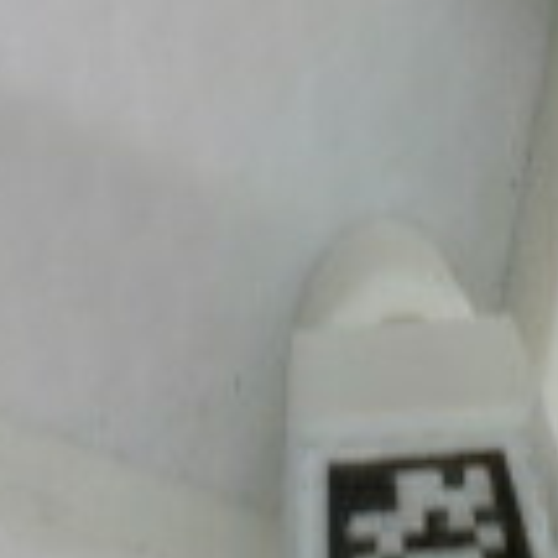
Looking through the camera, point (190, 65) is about 14.3 cm away.
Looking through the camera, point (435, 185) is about 14.5 cm away.
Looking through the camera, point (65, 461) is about 14.6 cm away.
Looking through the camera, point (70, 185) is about 14.5 cm away.
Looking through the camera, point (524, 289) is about 13.6 cm away.
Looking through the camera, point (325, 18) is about 14.2 cm away.
